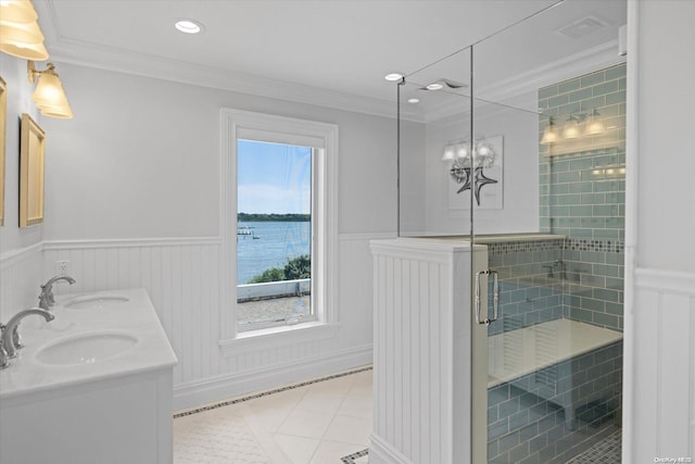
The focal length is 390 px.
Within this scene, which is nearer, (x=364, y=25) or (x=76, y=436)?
(x=76, y=436)

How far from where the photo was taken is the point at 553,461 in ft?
5.66

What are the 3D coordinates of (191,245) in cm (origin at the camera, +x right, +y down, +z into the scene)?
(-119, 10, 296)

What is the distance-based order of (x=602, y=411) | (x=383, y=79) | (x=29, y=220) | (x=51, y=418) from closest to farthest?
1. (x=51, y=418)
2. (x=602, y=411)
3. (x=29, y=220)
4. (x=383, y=79)

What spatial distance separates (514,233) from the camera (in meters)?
1.70

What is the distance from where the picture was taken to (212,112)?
3.00 meters

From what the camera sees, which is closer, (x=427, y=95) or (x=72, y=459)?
(x=72, y=459)

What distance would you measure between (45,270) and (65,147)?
0.80 m

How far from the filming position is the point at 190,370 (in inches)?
116

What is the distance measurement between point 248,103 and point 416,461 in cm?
275

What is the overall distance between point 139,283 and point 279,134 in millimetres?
1589

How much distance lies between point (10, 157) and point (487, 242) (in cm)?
222

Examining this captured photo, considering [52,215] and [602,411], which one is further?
[52,215]

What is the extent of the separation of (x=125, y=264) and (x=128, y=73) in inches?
52.5

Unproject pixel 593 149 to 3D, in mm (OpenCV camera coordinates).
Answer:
(880, -295, 1390)

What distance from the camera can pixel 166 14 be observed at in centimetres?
214

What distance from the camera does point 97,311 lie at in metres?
2.03

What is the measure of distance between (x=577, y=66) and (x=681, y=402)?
1.15 meters

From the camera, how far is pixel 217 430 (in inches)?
102

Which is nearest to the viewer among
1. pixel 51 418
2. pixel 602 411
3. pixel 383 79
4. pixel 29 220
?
pixel 51 418

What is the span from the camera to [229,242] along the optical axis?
310cm

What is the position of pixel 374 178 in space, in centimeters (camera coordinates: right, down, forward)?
(26, -52, 382)

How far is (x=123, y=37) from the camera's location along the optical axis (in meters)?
2.42
